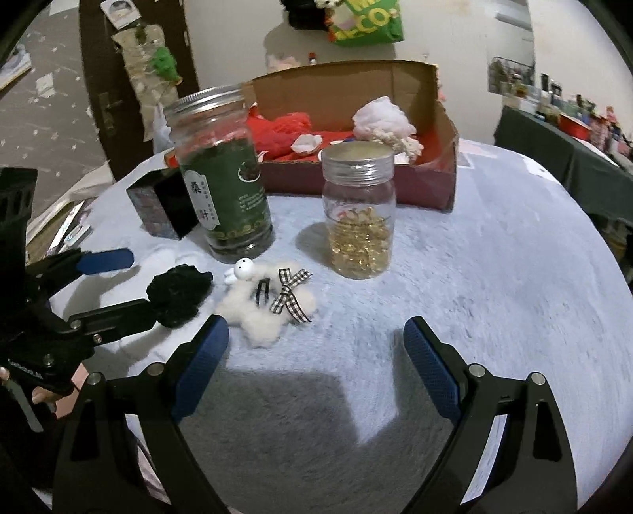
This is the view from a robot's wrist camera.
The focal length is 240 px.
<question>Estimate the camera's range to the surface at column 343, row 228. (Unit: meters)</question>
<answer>That's 0.138 m.</answer>
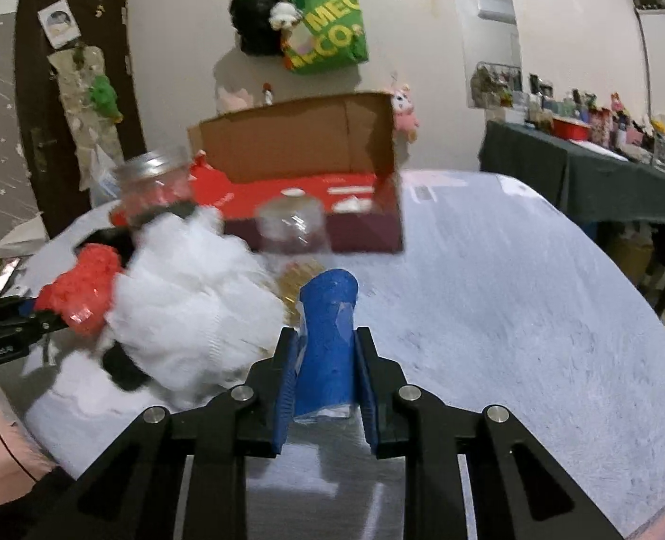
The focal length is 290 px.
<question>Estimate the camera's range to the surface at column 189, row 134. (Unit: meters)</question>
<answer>That's 0.450 m.</answer>
